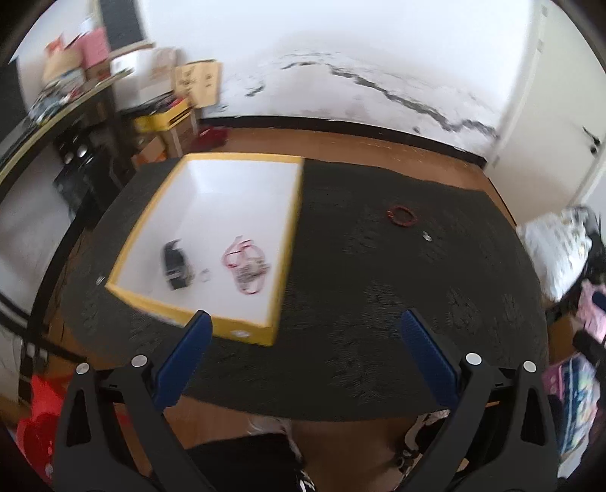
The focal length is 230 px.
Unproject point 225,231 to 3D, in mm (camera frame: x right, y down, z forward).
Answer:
(-150, -28, 428)

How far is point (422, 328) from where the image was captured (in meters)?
0.09

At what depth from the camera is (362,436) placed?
21.39 inches

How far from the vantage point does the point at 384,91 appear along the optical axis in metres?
1.27

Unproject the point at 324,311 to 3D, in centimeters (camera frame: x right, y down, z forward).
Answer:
(3.1, 10.2, 35.1)

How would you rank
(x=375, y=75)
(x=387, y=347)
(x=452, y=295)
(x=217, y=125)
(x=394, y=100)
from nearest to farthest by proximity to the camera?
(x=387, y=347) < (x=452, y=295) < (x=375, y=75) < (x=394, y=100) < (x=217, y=125)

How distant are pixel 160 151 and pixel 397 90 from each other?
1575mm

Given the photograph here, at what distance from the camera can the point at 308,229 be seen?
0.45 m

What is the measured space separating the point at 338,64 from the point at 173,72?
1114mm

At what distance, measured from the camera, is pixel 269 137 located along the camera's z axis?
150.7 centimetres

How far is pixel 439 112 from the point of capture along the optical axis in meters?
1.30

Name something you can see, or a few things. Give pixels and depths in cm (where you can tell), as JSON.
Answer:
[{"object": "yellow box", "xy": [140, 221], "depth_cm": 30.5}, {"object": "small silver ring", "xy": [427, 237]}, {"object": "dark mat", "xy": [360, 288], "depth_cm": 37.7}, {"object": "pink necklace", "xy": [247, 267]}, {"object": "wooden floor", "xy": [341, 140], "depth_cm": 152.3}, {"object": "red bracelet", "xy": [402, 216]}]

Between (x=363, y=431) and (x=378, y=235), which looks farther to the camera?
(x=363, y=431)

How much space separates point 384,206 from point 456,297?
0.830ft

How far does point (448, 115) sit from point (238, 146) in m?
1.58

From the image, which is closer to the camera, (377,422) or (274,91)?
(377,422)

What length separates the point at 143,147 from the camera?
1.00 meters

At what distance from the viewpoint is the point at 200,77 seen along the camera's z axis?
3.624ft
